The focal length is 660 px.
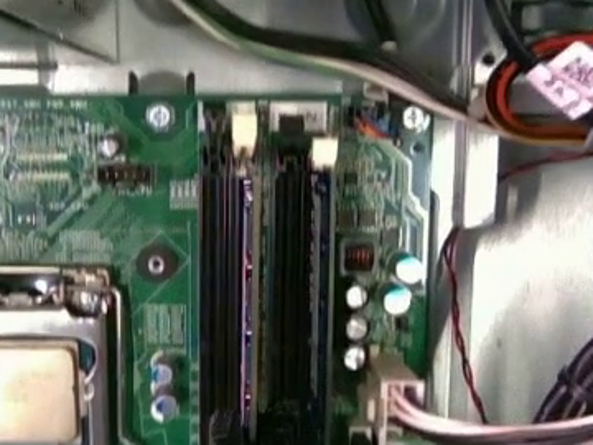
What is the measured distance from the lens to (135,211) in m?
0.188

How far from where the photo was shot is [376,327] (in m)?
0.199

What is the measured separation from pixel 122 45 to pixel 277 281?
0.084 metres

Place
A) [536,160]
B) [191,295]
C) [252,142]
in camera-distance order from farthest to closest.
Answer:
[536,160] → [191,295] → [252,142]

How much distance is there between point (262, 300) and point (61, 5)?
0.310ft

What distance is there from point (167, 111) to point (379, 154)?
63 mm

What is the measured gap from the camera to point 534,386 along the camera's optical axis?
231 millimetres

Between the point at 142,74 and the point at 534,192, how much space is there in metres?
0.129

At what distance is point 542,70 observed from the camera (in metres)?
0.131

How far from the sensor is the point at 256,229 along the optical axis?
17.3 cm

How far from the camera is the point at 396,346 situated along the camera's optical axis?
0.668 ft

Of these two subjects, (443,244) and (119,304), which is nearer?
(119,304)

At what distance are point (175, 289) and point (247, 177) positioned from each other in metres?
0.044

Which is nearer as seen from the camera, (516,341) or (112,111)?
(112,111)

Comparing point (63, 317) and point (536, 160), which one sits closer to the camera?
point (63, 317)

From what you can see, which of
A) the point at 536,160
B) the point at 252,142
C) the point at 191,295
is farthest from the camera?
the point at 536,160

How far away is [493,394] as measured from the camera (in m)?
0.229

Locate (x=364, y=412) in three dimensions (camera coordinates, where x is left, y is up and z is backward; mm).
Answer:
(-19, -53, -191)

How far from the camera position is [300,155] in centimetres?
17.6

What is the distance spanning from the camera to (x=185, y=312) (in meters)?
0.195

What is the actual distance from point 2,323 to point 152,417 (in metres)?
0.054

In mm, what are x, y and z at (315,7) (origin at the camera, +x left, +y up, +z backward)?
(-6, 65, -195)

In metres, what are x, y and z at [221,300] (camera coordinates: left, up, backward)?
(0.022, -0.022, -0.189)
